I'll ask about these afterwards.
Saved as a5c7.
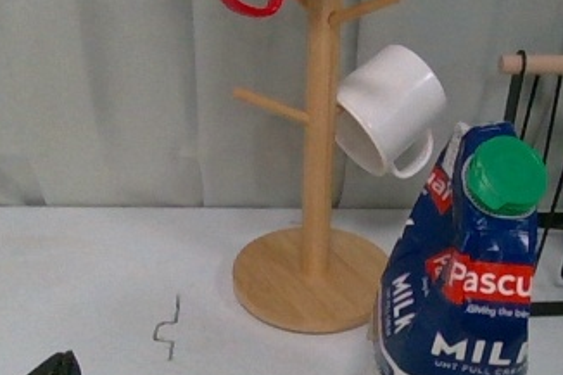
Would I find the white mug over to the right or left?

right

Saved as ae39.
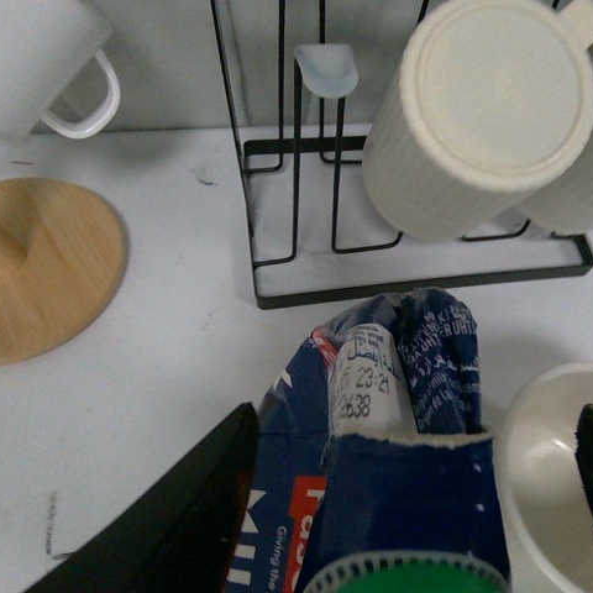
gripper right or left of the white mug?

left

